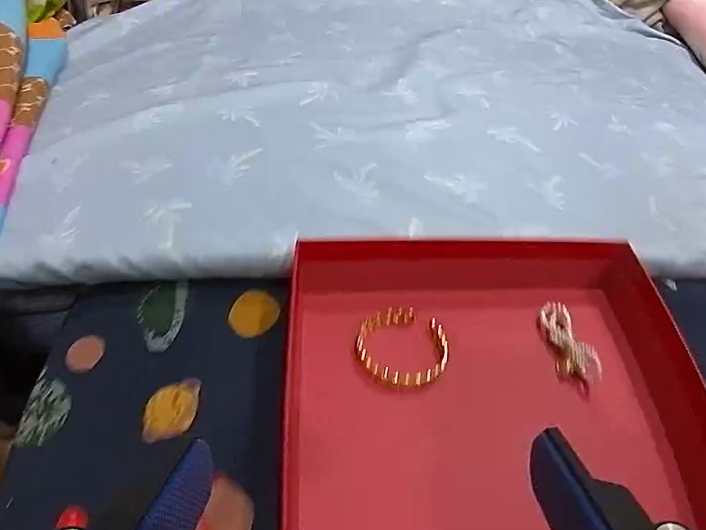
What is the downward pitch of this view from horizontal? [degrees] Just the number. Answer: 43
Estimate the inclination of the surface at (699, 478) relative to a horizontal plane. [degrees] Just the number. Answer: 85
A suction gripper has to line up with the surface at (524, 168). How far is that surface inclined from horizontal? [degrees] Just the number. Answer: 3
